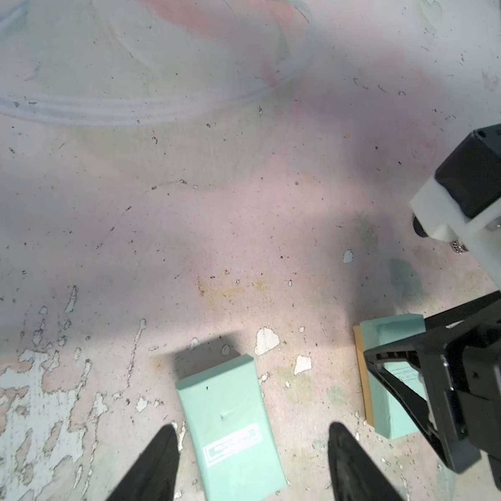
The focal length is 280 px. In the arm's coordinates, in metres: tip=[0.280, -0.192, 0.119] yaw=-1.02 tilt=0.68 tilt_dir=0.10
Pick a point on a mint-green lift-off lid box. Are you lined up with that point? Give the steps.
Mint-green lift-off lid box: at (220, 393)
Where the gripper would land if lowered vertically: (207, 373)
Gap right in the picture ~ 0.007 m
Gap up in the picture ~ -0.010 m
Picture right, in the arm's axes = (cos(yaw), sin(yaw)) = (cos(-1.02), sin(-1.02)) = (0.523, -0.852)
Picture up, in the arm's axes = (-sin(yaw), cos(yaw)) = (0.852, 0.523)
Move = gap right * picture right + gap up * picture up = 0.007 * (0.523, -0.852) + (-0.010) * (0.852, 0.523) = (-0.005, -0.011) m
New position = tip + move = (0.280, -0.192) + (-0.005, -0.011) = (0.275, -0.203) m
Length of the move = sqrt((-0.005)**2 + (-0.011)**2) = 0.012 m
Lined up (within 0.02 m)? 0.012 < 0.02, so yes
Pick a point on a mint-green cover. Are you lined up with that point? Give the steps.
Mint-green cover: at (382, 331)
Where the gripper would land if lowered vertically: (207, 373)
Gap right in the picture ~ 0.128 m
Gap up in the picture ~ 0.021 m
Picture right, in the arm's axes = (cos(yaw), sin(yaw)) = (cos(-1.02), sin(-1.02)) = (0.523, -0.852)
Picture up, in the arm's axes = (-sin(yaw), cos(yaw)) = (0.852, 0.523)
Move = gap right * picture right + gap up * picture up = 0.128 * (0.523, -0.852) + 0.021 * (0.852, 0.523) = (0.085, -0.098) m
New position = tip + move = (0.280, -0.192) + (0.085, -0.098) = (0.365, -0.290) m
Length of the move = sqrt(0.085**2 + (-0.098)**2) = 0.130 m
Lined up (within 0.02 m)? 0.130 >= 0.02, so no
